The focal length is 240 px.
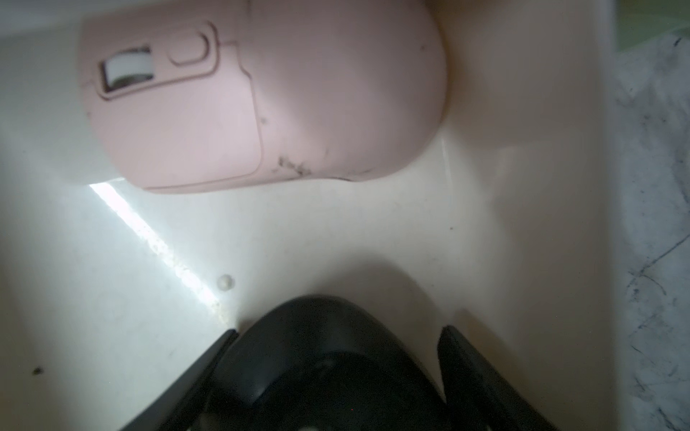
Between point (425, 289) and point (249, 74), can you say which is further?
point (425, 289)

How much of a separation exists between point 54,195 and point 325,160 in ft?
0.313

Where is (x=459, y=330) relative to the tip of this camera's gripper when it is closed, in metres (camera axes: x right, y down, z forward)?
(0.050, -0.004, 0.004)

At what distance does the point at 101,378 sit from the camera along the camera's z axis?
0.091 m

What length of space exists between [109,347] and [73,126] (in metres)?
0.075

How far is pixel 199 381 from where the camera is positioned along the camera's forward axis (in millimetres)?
65

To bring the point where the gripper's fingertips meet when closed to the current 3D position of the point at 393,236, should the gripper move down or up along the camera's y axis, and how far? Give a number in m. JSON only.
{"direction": "up", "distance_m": 0.041}

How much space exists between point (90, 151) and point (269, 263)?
0.070 meters

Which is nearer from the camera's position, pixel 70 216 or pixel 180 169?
pixel 180 169

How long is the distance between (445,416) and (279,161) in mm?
87

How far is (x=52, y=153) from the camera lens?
0.080 metres

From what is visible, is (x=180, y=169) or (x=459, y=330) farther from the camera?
(x=459, y=330)

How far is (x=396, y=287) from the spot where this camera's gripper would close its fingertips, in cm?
3.2

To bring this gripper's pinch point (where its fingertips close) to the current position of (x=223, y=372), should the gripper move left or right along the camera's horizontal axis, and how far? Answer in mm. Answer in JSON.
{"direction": "left", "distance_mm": 33}

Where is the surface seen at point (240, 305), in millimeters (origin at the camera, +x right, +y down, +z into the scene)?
(-36, 34, 92)

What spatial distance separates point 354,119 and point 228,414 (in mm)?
80

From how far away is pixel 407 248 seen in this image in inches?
3.71

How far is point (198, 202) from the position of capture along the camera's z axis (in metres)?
0.087

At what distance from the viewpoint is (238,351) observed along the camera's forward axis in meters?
0.071

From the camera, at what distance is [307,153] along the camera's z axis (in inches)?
2.42

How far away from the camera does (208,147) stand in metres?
0.060

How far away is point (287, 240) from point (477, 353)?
0.238 feet

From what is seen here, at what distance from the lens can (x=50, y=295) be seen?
8.6 centimetres

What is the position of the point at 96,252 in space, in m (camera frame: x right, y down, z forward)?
(-0.085, 0.014, 0.086)

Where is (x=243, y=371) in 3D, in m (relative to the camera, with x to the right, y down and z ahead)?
(-0.026, 0.042, 0.067)
